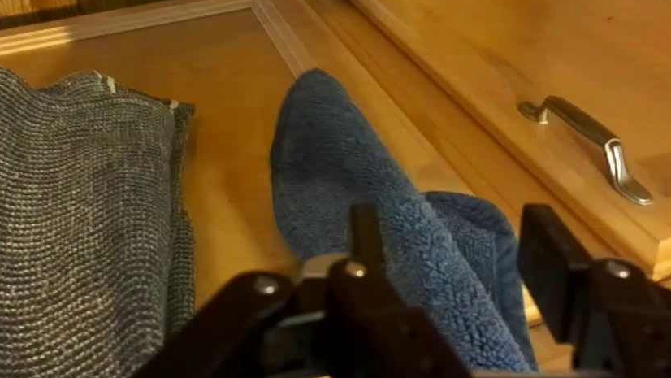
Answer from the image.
In this picture, how far from the camera is the cabinet handle at (587, 122)?
Answer:
35.9 centimetres
Let me check the distance from the spot at (221, 91) to the spot at (590, 362).
Answer:
42.9 centimetres
Seen from the camera, which is farther off, the spot at (379, 39) or the grey towel at (42, 241)?
Answer:
the spot at (379, 39)
Quick sanity check: the spot at (161, 71) more than 100 centimetres out from the camera?
Answer:
no
What's the straight distance from the grey towel at (42, 241) over to the cabinet handle at (587, 122)?
Answer:
30.3 centimetres
Measure the straight-line distance from the spot at (379, 39) to the spot at (336, 265).
Answer:
48.8 centimetres
Quick check: how far is the spot at (59, 110) from the spot at (161, 71)?
Answer:
21.1 centimetres
Which has more distance from the camera: the spot at (221, 91) or the spot at (590, 362)?
Answer:
the spot at (221, 91)
